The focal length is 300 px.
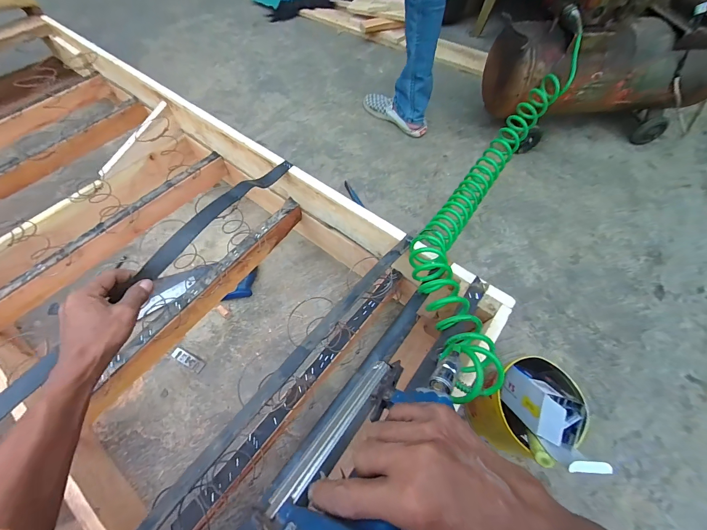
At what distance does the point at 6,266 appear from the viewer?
0.689 metres

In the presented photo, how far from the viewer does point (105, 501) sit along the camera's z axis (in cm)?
46.4

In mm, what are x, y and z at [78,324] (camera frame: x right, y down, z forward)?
(-306, 67, 333)

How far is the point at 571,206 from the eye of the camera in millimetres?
862

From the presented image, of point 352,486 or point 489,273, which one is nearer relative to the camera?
point 352,486

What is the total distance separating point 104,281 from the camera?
1.230ft

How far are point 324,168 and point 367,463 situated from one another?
2.852 feet

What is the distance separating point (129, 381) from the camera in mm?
531

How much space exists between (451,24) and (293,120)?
91.6 centimetres

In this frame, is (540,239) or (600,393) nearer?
(600,393)

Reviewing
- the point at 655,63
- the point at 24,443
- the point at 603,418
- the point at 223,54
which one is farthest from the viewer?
the point at 223,54

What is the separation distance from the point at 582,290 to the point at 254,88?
4.304ft

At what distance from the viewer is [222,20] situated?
143.5 cm

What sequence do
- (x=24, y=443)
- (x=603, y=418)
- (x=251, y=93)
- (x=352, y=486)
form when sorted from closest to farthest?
(x=352, y=486), (x=24, y=443), (x=603, y=418), (x=251, y=93)

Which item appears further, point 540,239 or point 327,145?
point 327,145

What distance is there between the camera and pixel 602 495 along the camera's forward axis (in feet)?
1.859

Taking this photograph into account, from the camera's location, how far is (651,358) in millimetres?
717

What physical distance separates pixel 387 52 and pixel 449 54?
0.892 feet

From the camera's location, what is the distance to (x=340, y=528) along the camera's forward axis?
0.616 ft

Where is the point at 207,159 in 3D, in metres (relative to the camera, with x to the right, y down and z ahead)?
(-0.390, -0.282, 0.798)

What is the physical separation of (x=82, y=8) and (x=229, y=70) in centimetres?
95.7

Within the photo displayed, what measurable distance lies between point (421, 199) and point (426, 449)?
0.780 meters

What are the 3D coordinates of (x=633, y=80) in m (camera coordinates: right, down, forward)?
(0.717, -0.472, 0.767)
